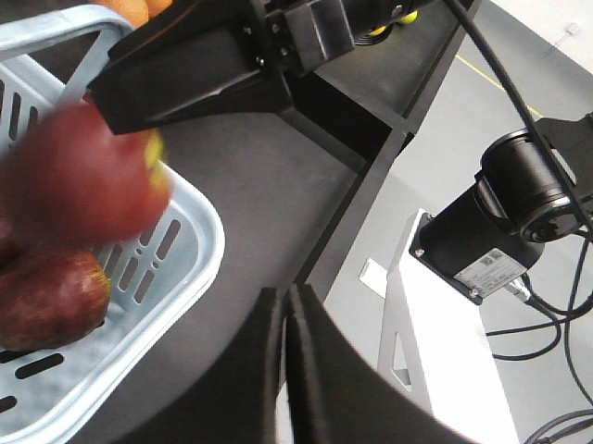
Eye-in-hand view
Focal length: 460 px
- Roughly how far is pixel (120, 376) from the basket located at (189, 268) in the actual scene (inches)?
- Just about 3.4 inches.
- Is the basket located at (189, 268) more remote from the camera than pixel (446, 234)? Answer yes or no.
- No
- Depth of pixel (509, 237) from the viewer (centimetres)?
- Estimated at 42.2 centimetres.
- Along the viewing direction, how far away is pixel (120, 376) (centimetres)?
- Roughly 22.5 centimetres from the viewpoint.
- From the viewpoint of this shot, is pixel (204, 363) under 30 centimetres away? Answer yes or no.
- No
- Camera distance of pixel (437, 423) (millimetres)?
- Looks like 63 millimetres.
